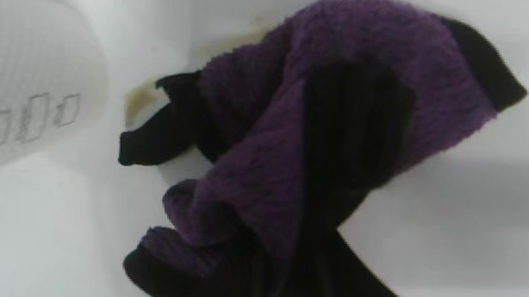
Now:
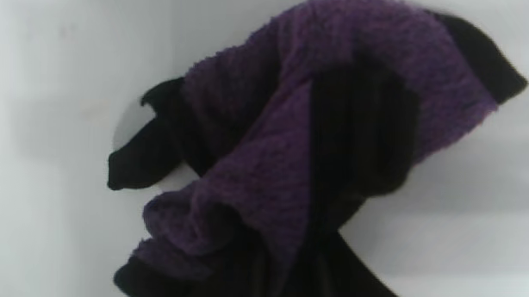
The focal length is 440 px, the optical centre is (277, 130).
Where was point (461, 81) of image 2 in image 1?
moved
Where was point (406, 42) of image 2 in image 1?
moved
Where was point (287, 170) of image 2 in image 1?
moved
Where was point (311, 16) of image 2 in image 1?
moved
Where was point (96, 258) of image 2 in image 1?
hidden
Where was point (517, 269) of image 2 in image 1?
out of view
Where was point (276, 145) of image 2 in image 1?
moved
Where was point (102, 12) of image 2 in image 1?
out of view
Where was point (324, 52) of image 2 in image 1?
moved
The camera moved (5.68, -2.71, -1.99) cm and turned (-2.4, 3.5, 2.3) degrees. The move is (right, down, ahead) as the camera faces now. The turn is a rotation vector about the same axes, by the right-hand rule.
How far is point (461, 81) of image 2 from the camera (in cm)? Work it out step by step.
Same point in image 1: it moved, so can't triangulate
Depth: about 10.8 cm
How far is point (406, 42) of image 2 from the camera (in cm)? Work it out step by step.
Same point in image 1: it moved, so can't triangulate
Depth: about 10.9 cm
